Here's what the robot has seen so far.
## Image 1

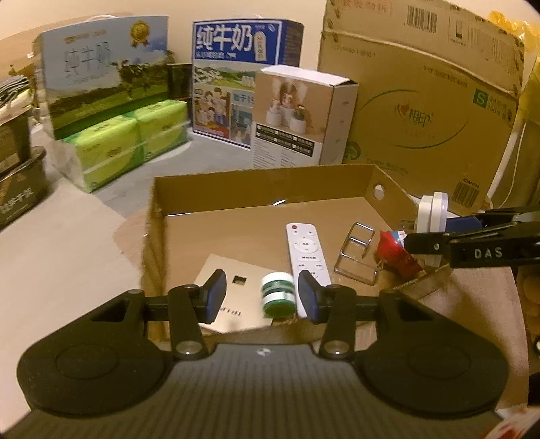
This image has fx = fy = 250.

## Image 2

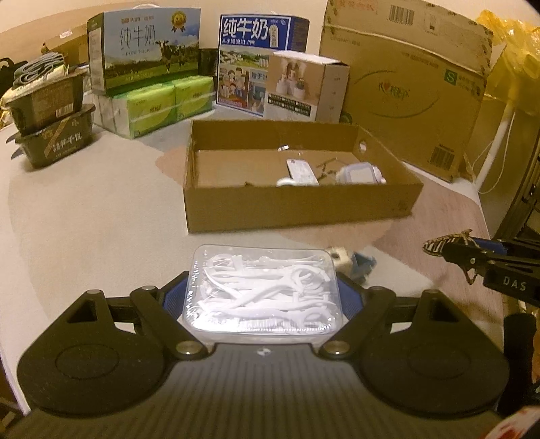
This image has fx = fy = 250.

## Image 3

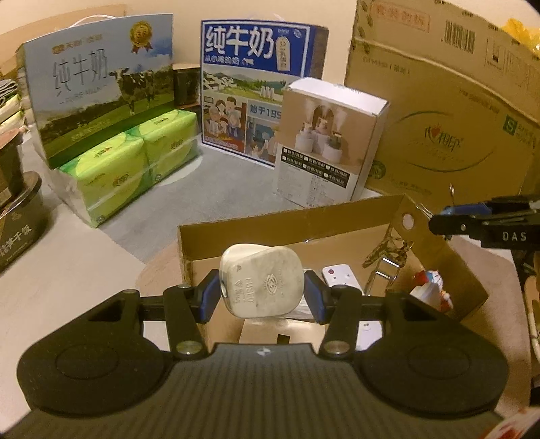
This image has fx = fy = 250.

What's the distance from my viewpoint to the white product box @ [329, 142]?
31.9 centimetres
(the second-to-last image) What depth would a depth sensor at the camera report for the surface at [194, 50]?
54.8 centimetres
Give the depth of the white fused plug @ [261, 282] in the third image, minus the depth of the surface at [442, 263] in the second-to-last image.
-15.4 centimetres
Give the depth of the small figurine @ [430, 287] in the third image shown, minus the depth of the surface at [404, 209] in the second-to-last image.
-12.3 centimetres
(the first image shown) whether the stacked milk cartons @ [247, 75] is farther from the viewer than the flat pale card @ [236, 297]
Yep
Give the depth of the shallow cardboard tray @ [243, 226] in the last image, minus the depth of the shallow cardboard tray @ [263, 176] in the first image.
-4.6 centimetres
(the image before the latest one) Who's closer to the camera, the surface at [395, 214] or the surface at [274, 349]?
The surface at [274, 349]
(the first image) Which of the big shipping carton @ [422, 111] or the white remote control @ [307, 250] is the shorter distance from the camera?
The white remote control
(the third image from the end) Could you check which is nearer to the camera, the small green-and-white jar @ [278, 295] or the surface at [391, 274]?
The small green-and-white jar @ [278, 295]
